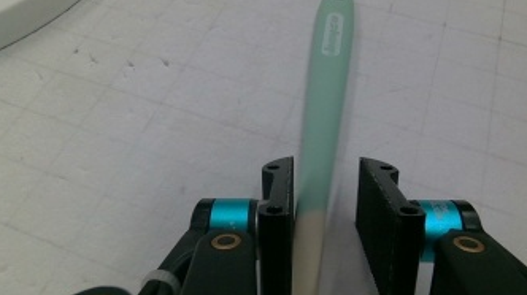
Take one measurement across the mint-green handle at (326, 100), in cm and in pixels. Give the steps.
Real span ≈ 1.3 cm
Opposite edges: (307, 98), (343, 103)
Span in pixels = √((343 − 307)² + (103 − 98)²) = 36 px
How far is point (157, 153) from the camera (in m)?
0.117
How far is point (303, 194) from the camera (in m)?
0.110
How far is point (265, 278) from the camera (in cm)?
7.6
